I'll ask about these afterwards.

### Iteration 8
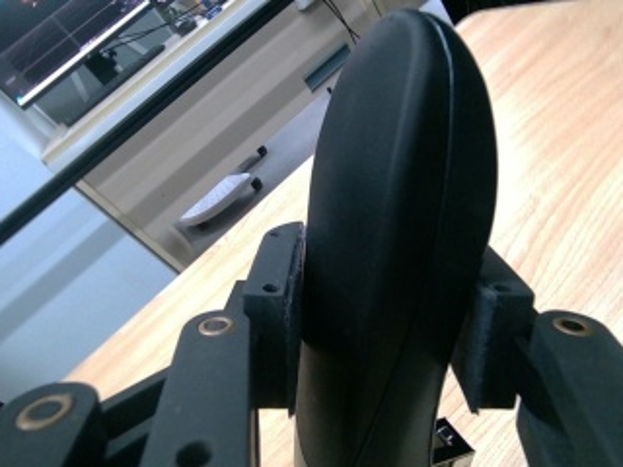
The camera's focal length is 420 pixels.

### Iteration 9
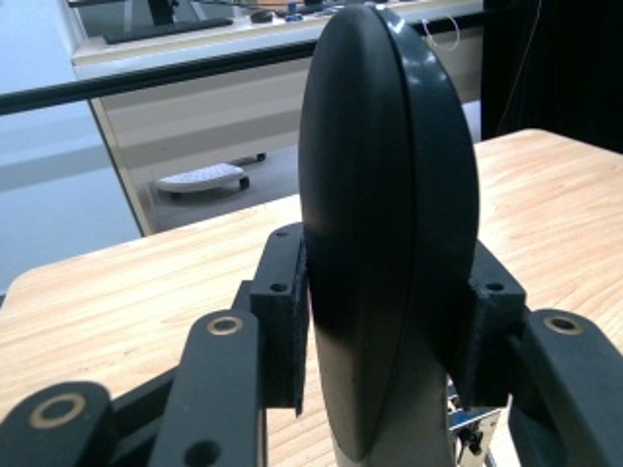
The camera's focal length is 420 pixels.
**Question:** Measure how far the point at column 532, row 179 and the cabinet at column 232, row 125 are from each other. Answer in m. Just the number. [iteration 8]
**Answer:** 1.33

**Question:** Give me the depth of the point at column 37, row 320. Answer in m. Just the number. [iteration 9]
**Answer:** 0.43

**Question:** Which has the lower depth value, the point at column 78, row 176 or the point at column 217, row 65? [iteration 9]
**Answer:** point at column 217, row 65

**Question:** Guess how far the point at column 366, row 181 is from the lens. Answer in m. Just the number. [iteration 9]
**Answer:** 0.07

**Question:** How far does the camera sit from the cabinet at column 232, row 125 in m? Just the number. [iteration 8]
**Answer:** 1.53

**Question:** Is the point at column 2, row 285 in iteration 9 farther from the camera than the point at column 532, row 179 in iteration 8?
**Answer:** yes

